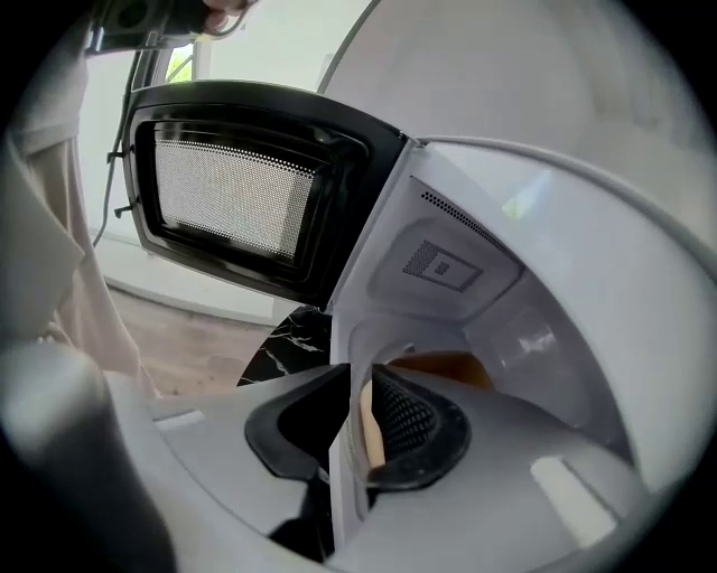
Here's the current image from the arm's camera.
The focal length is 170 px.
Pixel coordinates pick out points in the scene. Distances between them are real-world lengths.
> How much is the distance from the point at x=353, y=255 to the point at x=264, y=224?
about 10.3 centimetres
> If I'm looking through this camera, how far away is the point at x=449, y=228?
about 16.1 centimetres
> What's the depth of the point at x=478, y=307 in this frame?
about 26.6 centimetres
> What distance is there between the point at x=478, y=307 and the point at x=449, y=228?
about 18.9 centimetres
> farther from camera: the point at x=494, y=283 than the point at x=420, y=169? Return a boolean.
true
> What is the depth value of the point at x=264, y=224?
about 16.4 centimetres
